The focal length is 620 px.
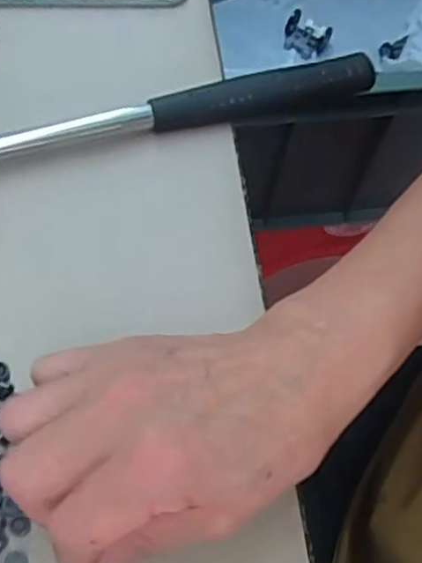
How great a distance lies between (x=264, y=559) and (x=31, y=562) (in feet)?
0.32

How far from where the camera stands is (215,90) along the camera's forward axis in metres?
0.36

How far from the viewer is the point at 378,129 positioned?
552mm

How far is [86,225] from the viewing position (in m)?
0.33

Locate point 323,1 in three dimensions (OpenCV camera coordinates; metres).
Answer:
(0.127, -0.316, 0.825)

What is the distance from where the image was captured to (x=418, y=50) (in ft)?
2.34

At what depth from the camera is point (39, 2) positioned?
407 millimetres

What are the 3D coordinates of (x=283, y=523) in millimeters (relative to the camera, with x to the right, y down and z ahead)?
(31, 103, 252)

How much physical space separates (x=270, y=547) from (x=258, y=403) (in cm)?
8.0

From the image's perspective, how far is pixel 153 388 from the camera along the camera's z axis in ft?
0.67

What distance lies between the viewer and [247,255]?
1.073ft

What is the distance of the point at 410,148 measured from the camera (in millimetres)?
622

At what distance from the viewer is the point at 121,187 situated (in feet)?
1.12

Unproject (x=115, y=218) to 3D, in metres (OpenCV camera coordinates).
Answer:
(-0.051, -0.030, 0.335)
